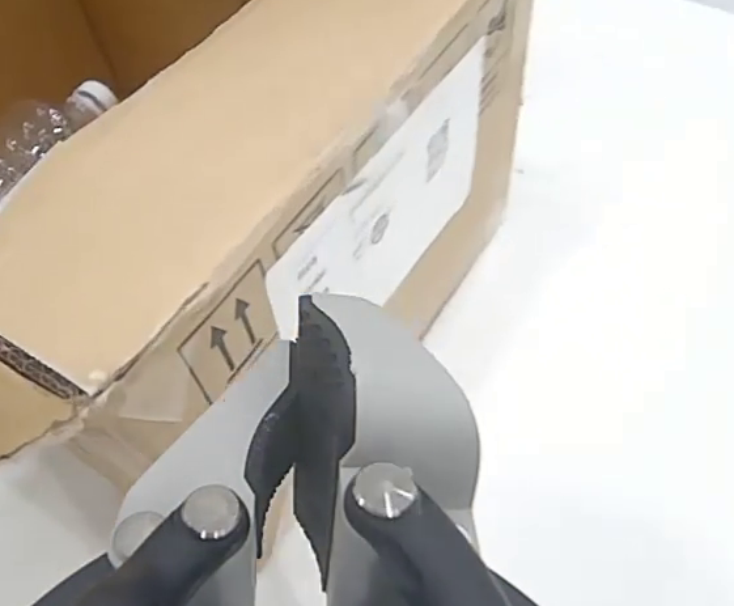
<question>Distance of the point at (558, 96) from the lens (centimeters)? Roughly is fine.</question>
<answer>42 centimeters</answer>
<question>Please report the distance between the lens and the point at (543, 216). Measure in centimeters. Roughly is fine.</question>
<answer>36 centimeters</answer>
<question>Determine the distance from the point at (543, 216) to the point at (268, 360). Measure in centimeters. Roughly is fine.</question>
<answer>28 centimeters</answer>
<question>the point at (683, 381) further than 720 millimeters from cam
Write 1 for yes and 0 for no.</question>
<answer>0</answer>
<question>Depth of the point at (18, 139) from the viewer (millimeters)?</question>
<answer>369 millimeters</answer>
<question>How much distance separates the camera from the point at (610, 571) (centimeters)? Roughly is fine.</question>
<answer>25 centimeters</answer>
